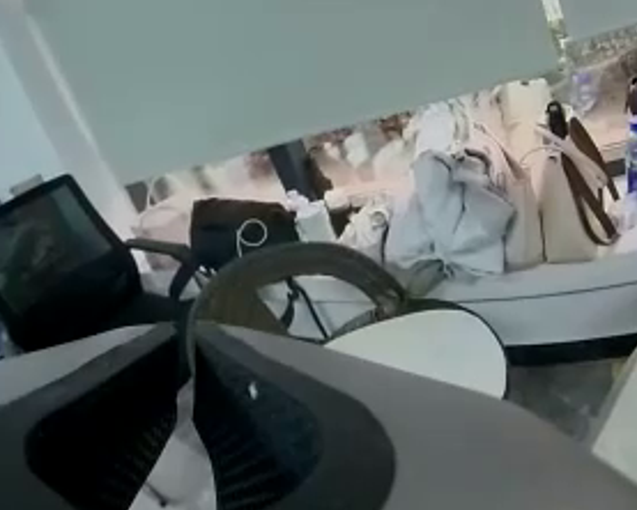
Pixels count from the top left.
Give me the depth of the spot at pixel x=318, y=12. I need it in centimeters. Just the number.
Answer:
74.2
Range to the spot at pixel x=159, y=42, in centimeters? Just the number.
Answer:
89.8
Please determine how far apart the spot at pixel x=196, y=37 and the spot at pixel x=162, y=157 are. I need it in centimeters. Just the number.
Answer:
51.6
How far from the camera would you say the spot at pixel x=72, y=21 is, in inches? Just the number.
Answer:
36.1
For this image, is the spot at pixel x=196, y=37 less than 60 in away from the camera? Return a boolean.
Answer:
True
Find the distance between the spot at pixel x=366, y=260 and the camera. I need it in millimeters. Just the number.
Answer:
853
